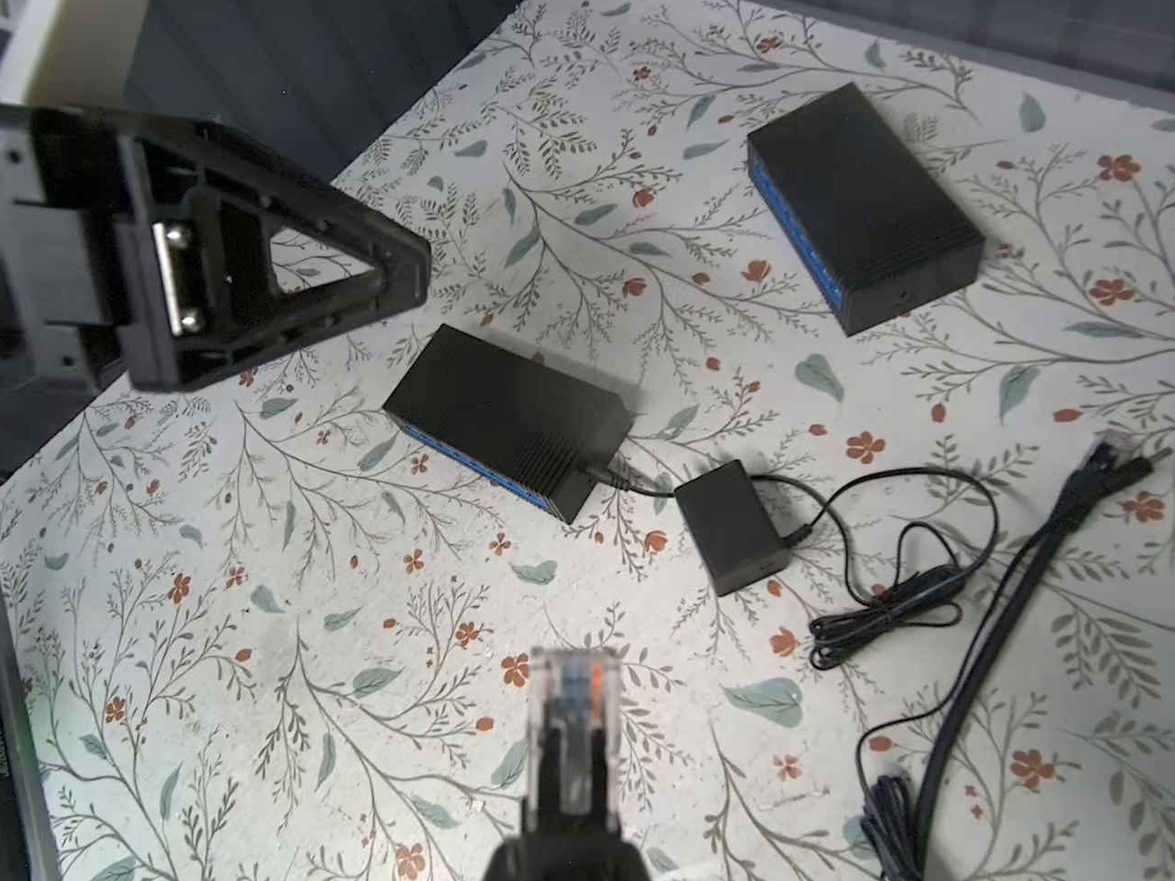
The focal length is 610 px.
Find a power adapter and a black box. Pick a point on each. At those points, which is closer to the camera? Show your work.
Power adapter: at (743, 551), depth: about 27.2 cm
Black box: at (888, 248), depth: about 30.8 cm
Depths: 27.2 < 30.8
Answer: power adapter
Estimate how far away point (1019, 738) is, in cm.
23.5
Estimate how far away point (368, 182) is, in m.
0.533
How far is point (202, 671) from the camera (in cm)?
37.7
